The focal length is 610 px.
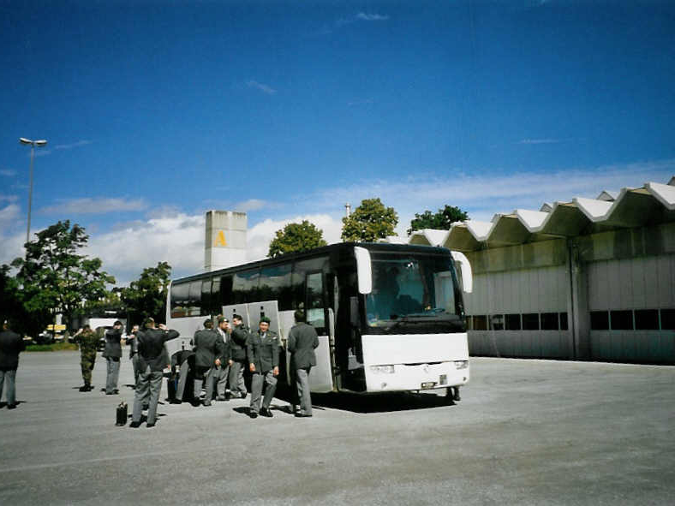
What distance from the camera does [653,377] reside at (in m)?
16.9

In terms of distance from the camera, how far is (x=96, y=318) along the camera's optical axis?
63.6 meters

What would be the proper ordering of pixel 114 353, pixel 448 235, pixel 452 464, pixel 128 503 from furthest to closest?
pixel 448 235, pixel 114 353, pixel 452 464, pixel 128 503

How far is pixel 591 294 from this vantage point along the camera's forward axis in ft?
80.0

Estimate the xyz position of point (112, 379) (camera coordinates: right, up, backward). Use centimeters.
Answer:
(-552, -311, -1495)

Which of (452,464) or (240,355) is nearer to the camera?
(452,464)

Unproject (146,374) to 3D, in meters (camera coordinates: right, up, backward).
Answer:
(-3.05, -1.95, -9.77)

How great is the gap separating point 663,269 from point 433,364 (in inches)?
565

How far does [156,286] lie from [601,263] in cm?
4544

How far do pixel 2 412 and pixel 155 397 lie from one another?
402cm

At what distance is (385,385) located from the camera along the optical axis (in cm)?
1079

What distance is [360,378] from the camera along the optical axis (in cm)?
1089

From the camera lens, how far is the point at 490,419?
981 cm

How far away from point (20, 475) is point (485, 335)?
24673 millimetres

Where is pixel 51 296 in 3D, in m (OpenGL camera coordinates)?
(-21.35, -3.27, -45.45)

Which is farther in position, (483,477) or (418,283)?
(418,283)

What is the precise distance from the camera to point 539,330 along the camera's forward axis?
1035 inches

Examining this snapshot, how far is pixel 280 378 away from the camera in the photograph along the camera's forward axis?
45.7 feet

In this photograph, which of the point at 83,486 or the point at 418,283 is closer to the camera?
the point at 83,486

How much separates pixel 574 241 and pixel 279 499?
2208cm

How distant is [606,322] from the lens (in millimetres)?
23807

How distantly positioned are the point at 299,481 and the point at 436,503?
1457mm

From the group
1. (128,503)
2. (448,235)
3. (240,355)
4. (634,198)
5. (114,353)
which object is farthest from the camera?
(448,235)
